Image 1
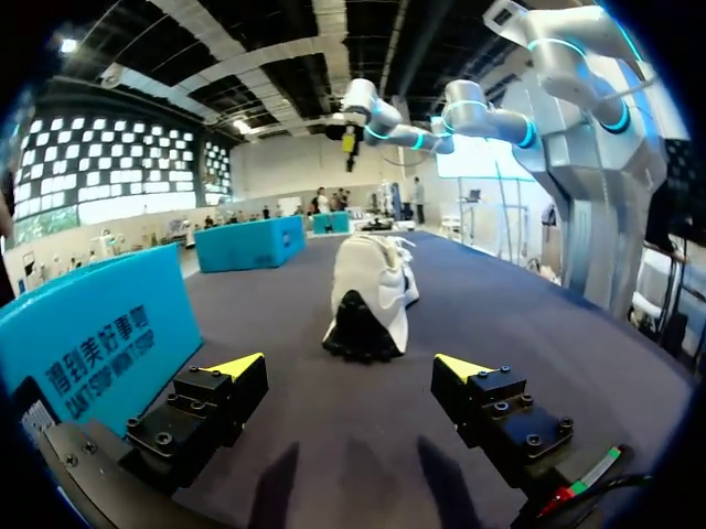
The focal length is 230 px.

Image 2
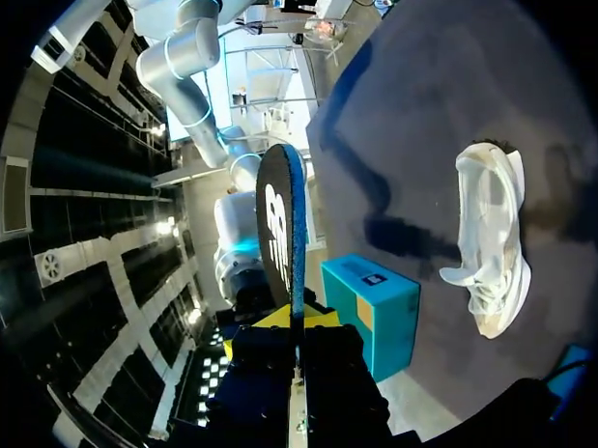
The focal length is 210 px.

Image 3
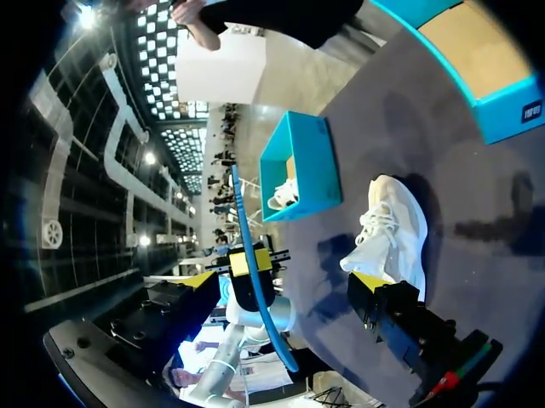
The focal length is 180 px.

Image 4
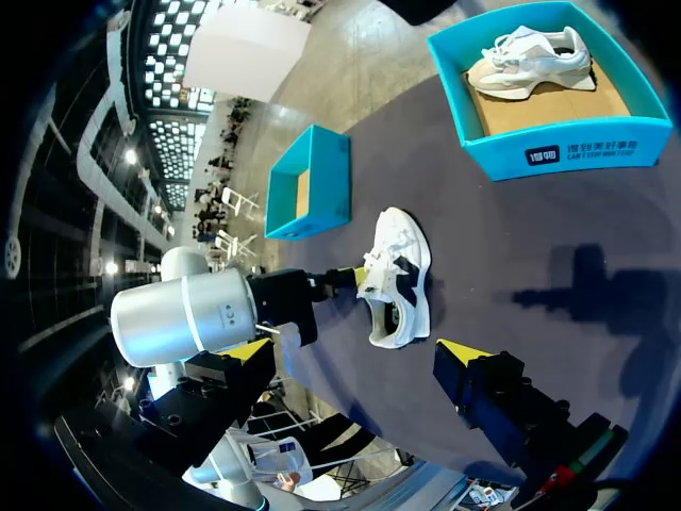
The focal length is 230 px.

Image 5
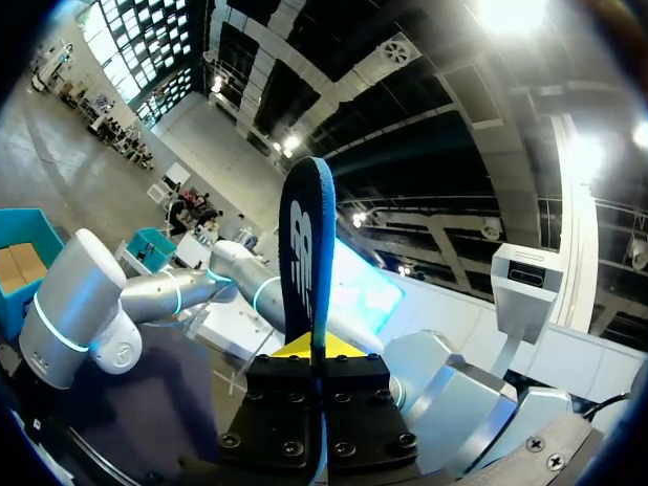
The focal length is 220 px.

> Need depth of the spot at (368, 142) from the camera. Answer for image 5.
17.5 ft
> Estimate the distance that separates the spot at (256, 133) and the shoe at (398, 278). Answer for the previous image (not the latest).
20.9 ft
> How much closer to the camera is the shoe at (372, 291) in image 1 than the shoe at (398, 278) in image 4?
0.6 ft
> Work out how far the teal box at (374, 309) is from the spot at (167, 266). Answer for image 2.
24.2 ft
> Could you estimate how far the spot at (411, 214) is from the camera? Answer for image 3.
0.8 ft
